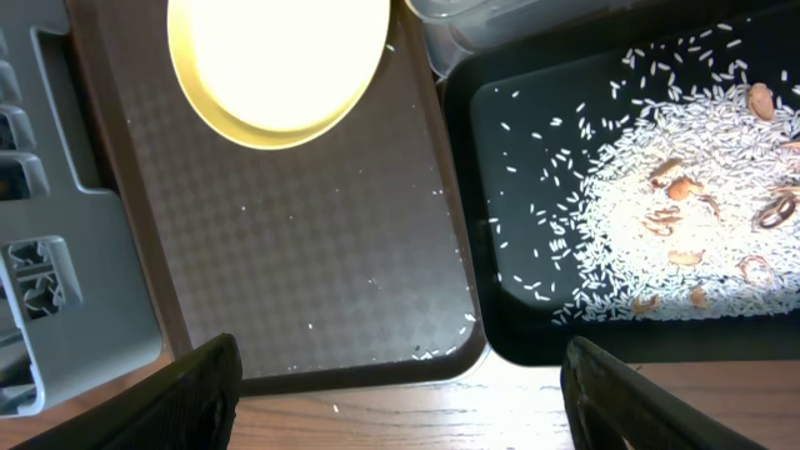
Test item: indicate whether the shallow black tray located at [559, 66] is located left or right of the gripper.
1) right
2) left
1
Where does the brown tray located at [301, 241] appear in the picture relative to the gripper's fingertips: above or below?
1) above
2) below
1
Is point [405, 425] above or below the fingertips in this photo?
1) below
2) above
1
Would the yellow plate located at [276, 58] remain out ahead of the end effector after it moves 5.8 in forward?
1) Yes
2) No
1
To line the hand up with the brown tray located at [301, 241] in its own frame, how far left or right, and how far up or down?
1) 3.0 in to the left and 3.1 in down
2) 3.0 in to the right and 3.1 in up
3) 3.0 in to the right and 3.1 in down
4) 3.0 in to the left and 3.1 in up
1
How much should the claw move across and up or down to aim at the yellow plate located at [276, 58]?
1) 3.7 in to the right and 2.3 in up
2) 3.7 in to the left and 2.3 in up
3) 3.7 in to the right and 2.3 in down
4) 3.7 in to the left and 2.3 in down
2
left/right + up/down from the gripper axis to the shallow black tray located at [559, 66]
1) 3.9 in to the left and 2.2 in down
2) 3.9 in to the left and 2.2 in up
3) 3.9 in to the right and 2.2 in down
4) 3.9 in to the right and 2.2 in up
4
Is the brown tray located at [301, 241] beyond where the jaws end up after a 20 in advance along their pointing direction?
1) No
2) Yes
1
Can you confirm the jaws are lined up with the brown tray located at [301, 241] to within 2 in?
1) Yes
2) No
2
